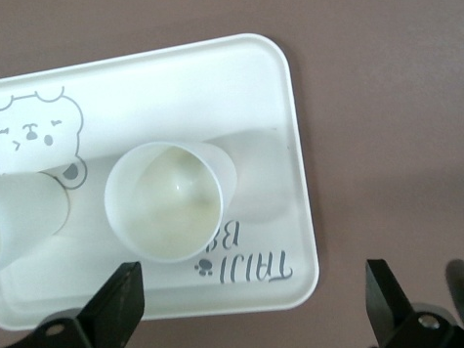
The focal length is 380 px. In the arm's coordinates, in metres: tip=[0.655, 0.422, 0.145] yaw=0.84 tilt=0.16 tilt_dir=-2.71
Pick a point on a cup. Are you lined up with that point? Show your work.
Cup: pixel (169, 190)
Where the gripper would land: (290, 193)
Error right in the picture ≈ -0.103 m
Error up in the picture ≈ 0.001 m
Picture right, in the arm's axes = (cos(yaw), sin(yaw)) = (cos(0.84), sin(0.84)) = (0.667, 0.745)
Picture up, in the arm's axes = (-sin(yaw), cos(yaw)) = (-0.745, 0.667)
Move = error right · picture right + error up · picture up = -0.103 · (0.667, 0.745) + 0.001 · (-0.745, 0.667) = (-0.069, -0.076) m
Goal = tip + move = (0.655, 0.422) + (-0.069, -0.076) = (0.586, 0.346) m
Length of the move = √((-0.069)² + (-0.076)²) = 0.103 m
Lined up (within 0.02 m)? 0.103 ≥ 0.02, so no
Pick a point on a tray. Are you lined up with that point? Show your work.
Tray: pixel (66, 121)
Where the gripper would land: (290, 193)
Error right in the picture ≈ -0.195 m
Error up in the picture ≈ 0.059 m
Picture right, in the arm's axes = (cos(yaw), sin(yaw)) = (cos(0.84), sin(0.84)) = (0.667, 0.745)
Picture up, in the arm's axes = (-sin(yaw), cos(yaw)) = (-0.745, 0.667)
Move = error right · picture right + error up · picture up = -0.195 · (0.667, 0.745) + 0.059 · (-0.745, 0.667) = (-0.174, -0.106) m
Goal = tip + move = (0.655, 0.422) + (-0.174, -0.106) = (0.481, 0.316) m
Length of the move = √((-0.174)² + (-0.106)²) = 0.204 m
Lined up (within 0.02 m)? 0.204 ≥ 0.02, so no
